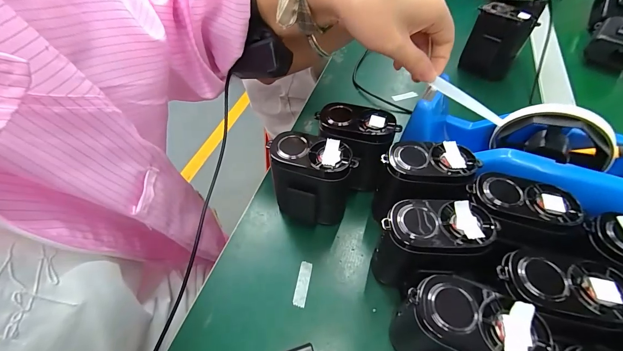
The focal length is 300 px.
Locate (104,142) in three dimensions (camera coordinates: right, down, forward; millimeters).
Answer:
(-134, -21, 191)

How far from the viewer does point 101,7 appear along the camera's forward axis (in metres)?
0.202

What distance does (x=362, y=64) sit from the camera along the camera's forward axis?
1.468 feet

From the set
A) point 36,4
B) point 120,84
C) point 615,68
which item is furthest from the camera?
point 615,68

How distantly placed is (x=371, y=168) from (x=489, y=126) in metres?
0.123

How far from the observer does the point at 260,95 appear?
0.597 m

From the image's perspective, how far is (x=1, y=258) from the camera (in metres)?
0.145

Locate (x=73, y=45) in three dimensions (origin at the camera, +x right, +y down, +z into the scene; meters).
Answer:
(-0.156, -0.085, 0.193)

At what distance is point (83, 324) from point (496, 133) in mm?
335

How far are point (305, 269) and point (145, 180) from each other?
0.148 metres

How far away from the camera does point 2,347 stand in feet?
0.476

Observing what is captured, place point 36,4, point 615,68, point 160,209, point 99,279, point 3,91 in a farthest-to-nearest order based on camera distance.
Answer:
point 615,68 > point 160,209 > point 99,279 > point 36,4 > point 3,91

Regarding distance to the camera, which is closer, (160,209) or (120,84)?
(120,84)

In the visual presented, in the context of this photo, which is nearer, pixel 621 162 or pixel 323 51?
pixel 621 162

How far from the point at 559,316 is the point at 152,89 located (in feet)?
1.046

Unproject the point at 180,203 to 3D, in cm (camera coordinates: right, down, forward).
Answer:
(-12.7, 2.7, 28.6)

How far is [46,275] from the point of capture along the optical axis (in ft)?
0.541

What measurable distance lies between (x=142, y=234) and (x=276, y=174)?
0.151 m

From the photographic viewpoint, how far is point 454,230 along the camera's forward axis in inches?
7.58

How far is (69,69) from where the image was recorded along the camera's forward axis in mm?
166

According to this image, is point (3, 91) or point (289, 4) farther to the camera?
point (289, 4)

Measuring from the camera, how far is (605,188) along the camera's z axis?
8.37 inches

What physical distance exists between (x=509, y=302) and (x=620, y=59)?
0.505 meters
